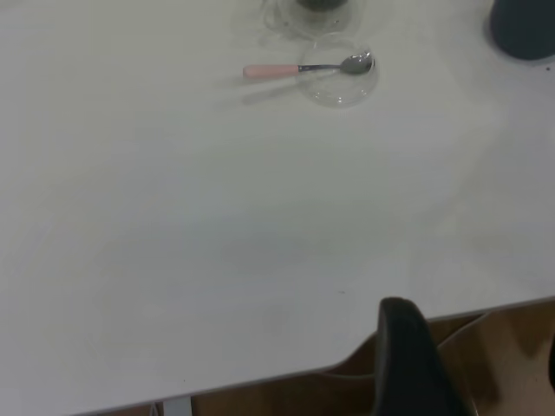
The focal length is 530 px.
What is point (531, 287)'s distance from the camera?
0.474 metres

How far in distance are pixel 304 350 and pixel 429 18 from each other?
398mm

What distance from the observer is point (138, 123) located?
0.552 metres

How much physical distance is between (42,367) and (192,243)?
162mm

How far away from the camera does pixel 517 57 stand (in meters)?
0.578

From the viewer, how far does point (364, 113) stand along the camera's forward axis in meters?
0.554

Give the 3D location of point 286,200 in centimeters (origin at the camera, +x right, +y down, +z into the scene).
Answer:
(0.3, -1.3, 51.3)

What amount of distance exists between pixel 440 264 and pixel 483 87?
0.209 m

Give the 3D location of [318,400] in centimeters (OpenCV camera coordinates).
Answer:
(7.8, 41.5, 118.4)

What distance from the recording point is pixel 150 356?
454mm

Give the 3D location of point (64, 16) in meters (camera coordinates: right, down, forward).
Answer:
(-0.250, -0.226, 0.614)

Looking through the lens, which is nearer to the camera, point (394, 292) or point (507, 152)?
point (394, 292)

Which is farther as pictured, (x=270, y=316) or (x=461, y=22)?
(x=461, y=22)

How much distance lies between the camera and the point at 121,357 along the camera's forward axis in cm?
45.4

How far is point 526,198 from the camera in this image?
1.674 feet

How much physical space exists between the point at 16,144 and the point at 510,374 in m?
1.135

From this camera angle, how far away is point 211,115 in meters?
0.555

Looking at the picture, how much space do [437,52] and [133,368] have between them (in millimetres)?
446

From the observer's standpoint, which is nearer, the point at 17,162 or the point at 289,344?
the point at 289,344

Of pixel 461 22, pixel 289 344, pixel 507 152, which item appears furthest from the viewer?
pixel 461 22

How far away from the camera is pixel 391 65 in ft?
1.899

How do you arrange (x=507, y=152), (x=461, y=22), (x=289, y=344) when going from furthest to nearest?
(x=461, y=22)
(x=507, y=152)
(x=289, y=344)

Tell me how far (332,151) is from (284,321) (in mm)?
180
